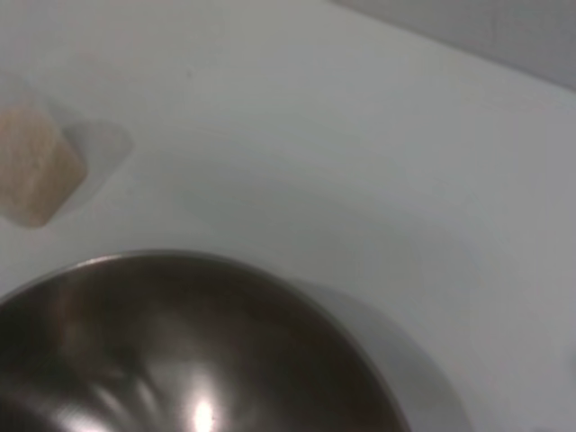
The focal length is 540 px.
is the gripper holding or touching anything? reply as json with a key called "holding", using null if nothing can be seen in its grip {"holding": null}
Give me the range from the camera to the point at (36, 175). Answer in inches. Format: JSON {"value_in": 13.1}
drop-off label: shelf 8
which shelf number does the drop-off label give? the label says shelf 8.
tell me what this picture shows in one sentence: a blurry close view of a white surface with part of a shiny dark metal bowl at the bottom and a tan blocky object at the left edge.
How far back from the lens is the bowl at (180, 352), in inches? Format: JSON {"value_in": 11.6}
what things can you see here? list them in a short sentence there's a shiny metal bowl and a tan blocky object on a white surface.
